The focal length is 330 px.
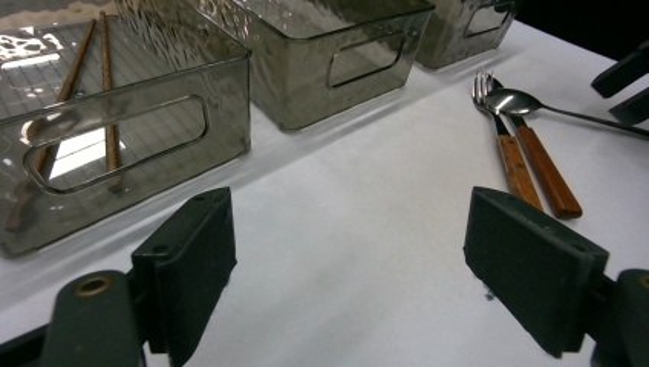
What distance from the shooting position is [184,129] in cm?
24.7

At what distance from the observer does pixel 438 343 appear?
0.167 meters

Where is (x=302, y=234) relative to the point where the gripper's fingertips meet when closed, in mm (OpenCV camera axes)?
(-23, 23, 88)

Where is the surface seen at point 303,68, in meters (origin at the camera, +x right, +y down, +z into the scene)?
(-0.014, -0.078, 0.224)

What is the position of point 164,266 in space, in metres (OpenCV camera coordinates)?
(-0.031, 0.016, 0.063)

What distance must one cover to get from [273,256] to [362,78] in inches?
6.47

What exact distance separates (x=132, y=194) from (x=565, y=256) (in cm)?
20.2

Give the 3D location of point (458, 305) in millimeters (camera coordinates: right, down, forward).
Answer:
(74, 67, 183)

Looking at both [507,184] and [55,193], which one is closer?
[55,193]

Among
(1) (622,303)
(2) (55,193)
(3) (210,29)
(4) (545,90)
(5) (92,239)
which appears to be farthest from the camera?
(4) (545,90)

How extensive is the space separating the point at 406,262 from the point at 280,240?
0.248 feet

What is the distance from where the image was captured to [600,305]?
0.207 feet

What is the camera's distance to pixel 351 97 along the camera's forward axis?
0.280 m

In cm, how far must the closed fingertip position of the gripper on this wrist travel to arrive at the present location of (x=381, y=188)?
12.5

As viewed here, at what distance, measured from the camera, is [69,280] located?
0.165m

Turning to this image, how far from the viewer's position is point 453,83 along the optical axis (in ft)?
1.151

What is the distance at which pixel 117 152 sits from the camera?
0.718ft

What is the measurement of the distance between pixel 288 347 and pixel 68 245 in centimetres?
13.1

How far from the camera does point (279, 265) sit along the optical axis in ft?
0.609

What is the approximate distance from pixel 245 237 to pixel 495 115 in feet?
0.834

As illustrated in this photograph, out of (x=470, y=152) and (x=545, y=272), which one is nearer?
(x=545, y=272)

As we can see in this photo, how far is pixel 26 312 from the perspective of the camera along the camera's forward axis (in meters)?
0.153

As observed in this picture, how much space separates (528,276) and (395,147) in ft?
0.654

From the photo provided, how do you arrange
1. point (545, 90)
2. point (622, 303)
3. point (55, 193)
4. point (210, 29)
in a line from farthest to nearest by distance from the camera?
1. point (545, 90)
2. point (210, 29)
3. point (55, 193)
4. point (622, 303)

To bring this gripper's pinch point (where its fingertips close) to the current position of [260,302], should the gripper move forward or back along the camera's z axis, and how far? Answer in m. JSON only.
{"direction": "forward", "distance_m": 0.057}

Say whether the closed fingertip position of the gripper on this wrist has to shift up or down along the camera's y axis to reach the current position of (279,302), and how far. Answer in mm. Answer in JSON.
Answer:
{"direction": "down", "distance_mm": 54}

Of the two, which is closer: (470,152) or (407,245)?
(407,245)
